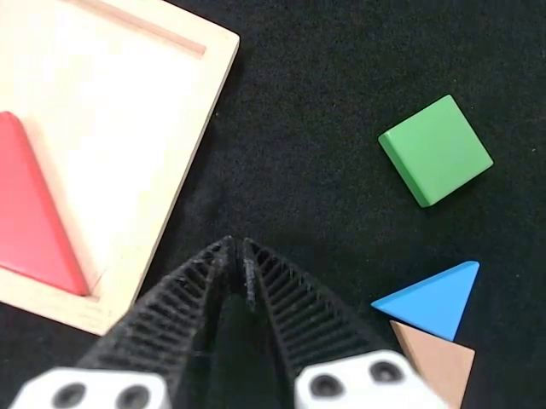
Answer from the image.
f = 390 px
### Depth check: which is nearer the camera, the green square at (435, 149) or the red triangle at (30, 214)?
the red triangle

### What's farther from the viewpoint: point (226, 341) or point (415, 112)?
point (415, 112)

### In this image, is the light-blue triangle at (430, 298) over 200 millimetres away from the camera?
no

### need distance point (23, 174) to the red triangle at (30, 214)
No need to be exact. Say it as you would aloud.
fourteen millimetres

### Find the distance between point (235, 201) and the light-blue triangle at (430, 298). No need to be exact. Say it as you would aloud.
eighty-seven millimetres

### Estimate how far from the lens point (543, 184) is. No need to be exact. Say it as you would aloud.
one hundred seventy-nine millimetres

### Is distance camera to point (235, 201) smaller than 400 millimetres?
yes

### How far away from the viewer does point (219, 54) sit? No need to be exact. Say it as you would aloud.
one hundred fifty-three millimetres

